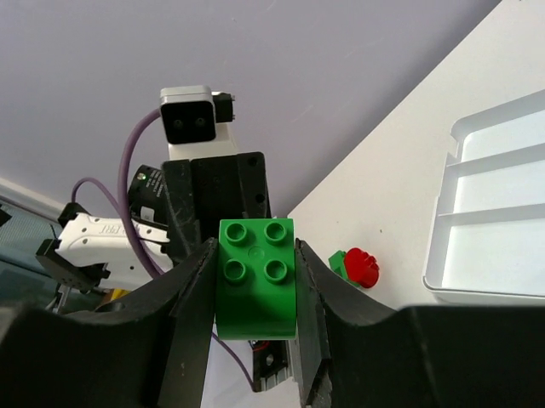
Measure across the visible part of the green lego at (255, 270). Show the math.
Actual size: about 4.8 cm
Opposite edges: (255, 219), (255, 339)
Apparent size = 339 - 219 = 120 px
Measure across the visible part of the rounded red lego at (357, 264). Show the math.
Actual size: about 6.4 cm
Opposite edges: (344, 257), (378, 277)
Apparent size = sqrt((378 - 344)^2 + (277 - 257)^2) = 39 px
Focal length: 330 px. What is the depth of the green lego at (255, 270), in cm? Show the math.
Distance from the camera = focal length * actual size / apparent size = 330 * 4.8 / 120 = 13.2 cm
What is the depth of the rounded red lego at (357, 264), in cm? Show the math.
Distance from the camera = focal length * actual size / apparent size = 330 * 6.4 / 39 = 54.2 cm
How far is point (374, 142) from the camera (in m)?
0.703
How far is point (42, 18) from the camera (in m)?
0.589
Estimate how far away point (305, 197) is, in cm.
87.6
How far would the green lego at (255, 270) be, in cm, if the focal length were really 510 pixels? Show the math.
Distance from the camera = focal length * actual size / apparent size = 510 * 4.8 / 120 = 20.4 cm
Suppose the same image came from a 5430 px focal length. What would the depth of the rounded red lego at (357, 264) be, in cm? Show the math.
Distance from the camera = focal length * actual size / apparent size = 5430 * 6.4 / 39 = 891.1 cm
